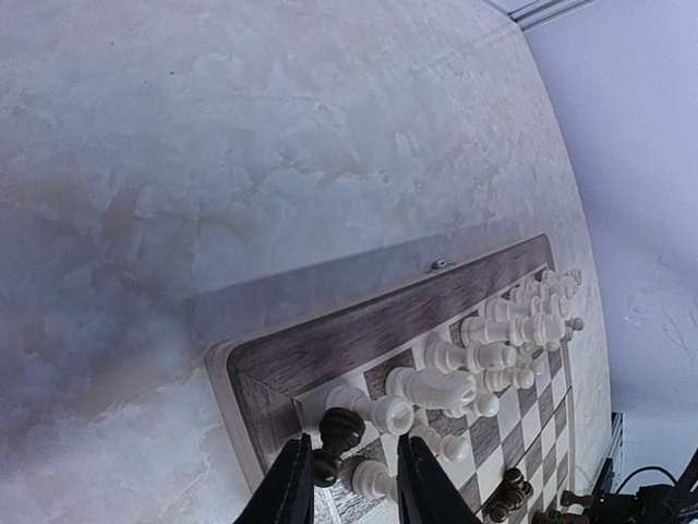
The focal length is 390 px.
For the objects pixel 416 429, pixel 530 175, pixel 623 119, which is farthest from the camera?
pixel 623 119

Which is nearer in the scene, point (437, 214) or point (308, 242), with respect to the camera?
point (308, 242)

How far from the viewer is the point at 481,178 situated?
11.32 inches

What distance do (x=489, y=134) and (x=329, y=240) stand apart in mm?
211

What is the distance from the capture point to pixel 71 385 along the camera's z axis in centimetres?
10.0

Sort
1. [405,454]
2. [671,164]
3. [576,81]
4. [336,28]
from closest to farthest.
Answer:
[405,454]
[336,28]
[671,164]
[576,81]

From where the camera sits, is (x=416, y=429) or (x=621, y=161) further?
(x=621, y=161)

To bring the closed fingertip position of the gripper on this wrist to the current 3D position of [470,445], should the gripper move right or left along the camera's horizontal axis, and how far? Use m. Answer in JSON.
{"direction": "right", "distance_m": 0.065}

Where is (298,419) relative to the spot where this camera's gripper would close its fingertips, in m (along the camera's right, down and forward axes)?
(-0.020, 0.004, 0.033)

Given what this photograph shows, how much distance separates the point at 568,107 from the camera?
519mm

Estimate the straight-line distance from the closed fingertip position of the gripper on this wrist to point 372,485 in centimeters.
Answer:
5.4

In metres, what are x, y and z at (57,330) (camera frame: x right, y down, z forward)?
(-0.096, 0.022, 0.100)

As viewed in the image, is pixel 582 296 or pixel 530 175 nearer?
pixel 530 175

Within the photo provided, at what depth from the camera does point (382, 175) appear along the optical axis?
0.692 ft

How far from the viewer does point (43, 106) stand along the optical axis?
0.102m

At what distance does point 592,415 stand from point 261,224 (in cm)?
51.8

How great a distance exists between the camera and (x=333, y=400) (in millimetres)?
136

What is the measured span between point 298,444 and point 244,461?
58mm

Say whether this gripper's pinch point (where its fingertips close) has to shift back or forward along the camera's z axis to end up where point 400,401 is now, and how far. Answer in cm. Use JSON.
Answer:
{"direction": "forward", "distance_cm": 2.4}

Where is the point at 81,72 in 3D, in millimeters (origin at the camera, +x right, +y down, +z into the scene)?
(-104, -74, 111)

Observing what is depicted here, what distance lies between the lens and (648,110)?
1.415 ft

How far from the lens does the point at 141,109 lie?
0.420ft

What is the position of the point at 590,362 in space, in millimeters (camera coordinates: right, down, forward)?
(322, 134, 436)

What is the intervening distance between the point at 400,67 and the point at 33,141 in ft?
0.736

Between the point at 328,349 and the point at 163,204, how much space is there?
0.083m

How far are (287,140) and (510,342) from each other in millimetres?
146

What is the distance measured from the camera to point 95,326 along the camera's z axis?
0.109m
